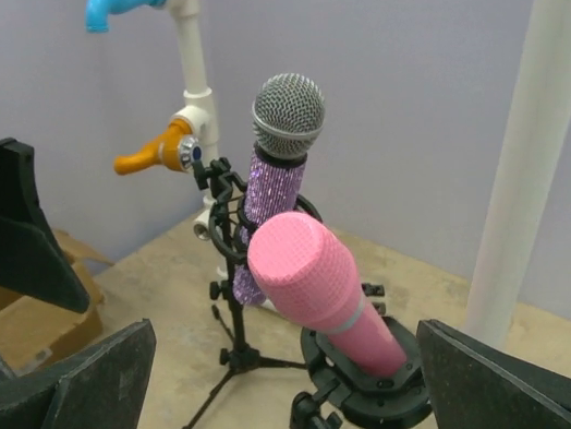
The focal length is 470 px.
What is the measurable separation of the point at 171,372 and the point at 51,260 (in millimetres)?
343

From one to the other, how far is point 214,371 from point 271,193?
1.180 ft

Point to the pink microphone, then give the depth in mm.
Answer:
(318, 286), 206 mm

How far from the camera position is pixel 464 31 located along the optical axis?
1.935 ft

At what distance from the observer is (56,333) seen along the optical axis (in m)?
0.570

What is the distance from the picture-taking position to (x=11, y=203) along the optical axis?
1.038ft

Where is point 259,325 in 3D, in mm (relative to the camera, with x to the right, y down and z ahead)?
(-37, 161, 687)

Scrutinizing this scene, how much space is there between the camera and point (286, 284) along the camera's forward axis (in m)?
0.201

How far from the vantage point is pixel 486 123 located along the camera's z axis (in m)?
0.624

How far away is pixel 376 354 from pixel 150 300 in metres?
0.526

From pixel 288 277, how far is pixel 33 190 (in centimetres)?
21.5

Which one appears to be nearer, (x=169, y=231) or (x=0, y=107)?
(x=0, y=107)

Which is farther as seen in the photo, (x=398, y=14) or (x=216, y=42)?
(x=216, y=42)

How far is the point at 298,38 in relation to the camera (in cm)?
75.1

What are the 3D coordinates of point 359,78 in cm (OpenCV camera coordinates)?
(11.2, -20.7, 71.5)

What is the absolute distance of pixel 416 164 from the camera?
0.720 m

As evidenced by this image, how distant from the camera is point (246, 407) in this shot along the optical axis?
58.0 centimetres

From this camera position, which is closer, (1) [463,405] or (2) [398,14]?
(1) [463,405]
